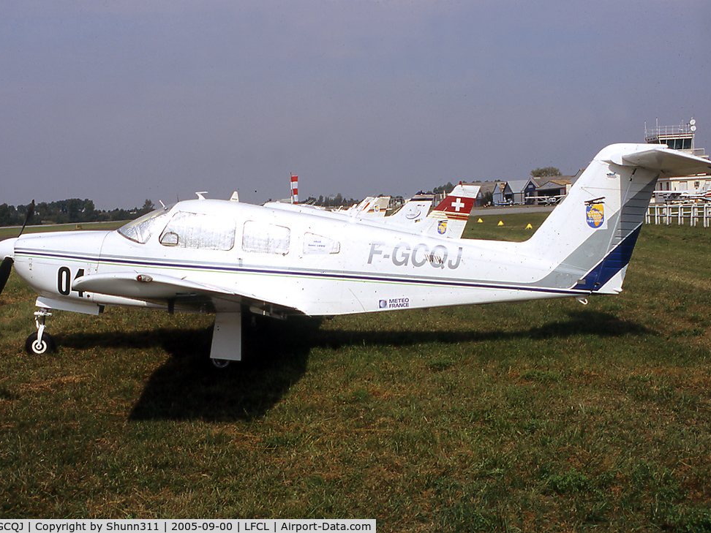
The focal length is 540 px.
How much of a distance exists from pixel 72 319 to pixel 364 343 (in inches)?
220

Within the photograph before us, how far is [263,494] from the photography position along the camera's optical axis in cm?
411

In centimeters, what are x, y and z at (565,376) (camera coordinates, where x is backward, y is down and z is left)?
(-642, 131, -251)

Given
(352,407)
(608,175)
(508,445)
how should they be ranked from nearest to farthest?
(508,445)
(352,407)
(608,175)

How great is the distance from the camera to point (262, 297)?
689cm

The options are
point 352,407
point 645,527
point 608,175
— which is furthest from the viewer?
point 608,175

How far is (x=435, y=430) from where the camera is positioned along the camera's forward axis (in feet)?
16.7

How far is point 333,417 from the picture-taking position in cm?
551

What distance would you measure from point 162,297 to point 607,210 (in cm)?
588

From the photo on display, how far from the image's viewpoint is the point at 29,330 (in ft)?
29.5

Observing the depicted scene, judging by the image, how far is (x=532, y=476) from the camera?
4.29m

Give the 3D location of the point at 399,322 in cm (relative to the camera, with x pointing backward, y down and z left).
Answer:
(-952, 99, -78)

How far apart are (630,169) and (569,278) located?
1.66 m

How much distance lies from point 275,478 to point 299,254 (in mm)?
3374

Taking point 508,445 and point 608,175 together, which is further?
point 608,175

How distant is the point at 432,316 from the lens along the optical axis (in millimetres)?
9959

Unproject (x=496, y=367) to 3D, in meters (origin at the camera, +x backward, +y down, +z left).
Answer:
(-6.77, 1.27, -1.78)

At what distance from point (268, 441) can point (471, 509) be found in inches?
77.9

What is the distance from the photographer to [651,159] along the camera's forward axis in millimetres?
6815

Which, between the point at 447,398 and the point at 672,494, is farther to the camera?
the point at 447,398

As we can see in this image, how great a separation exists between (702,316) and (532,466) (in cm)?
645

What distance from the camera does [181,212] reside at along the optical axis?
714cm
